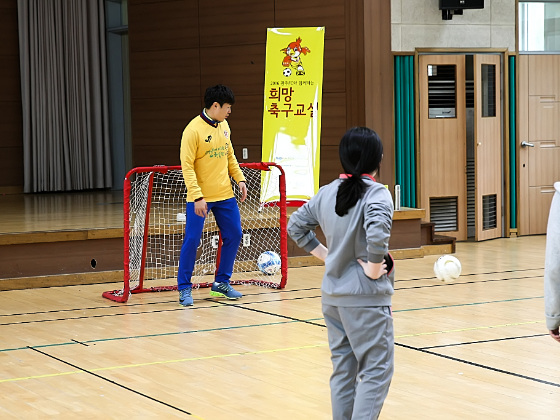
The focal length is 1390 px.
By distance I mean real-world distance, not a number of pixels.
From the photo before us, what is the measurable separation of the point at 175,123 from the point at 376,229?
574 inches

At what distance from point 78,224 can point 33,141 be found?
9.34 metres

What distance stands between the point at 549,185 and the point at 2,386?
38.0 ft

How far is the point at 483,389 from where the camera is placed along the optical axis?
634cm

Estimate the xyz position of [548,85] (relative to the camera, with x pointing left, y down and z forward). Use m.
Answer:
(-3.27, -1.51, 16.95)

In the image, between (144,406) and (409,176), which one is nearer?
(144,406)

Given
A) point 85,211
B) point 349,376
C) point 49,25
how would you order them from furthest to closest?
point 49,25 > point 85,211 > point 349,376

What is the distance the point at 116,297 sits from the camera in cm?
1067

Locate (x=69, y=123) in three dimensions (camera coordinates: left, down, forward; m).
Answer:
(3.43, -1.40, 22.67)

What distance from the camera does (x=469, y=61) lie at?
15983mm

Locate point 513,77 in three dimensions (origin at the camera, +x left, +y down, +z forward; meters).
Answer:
(-2.79, -1.58, 16.58)

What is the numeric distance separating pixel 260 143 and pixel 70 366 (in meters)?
9.81

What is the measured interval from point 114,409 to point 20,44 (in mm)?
16670

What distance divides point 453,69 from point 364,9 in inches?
70.3

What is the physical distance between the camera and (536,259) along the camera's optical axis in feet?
45.7

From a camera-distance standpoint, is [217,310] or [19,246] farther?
[19,246]

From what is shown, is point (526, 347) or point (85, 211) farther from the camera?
point (85, 211)

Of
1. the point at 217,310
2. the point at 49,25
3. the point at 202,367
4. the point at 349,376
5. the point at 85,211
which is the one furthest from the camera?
the point at 49,25

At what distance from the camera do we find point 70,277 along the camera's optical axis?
12.1m

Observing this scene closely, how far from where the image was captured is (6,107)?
875 inches

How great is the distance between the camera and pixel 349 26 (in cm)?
1511

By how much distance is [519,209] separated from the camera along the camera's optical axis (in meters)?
17.0

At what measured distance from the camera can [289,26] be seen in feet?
52.3
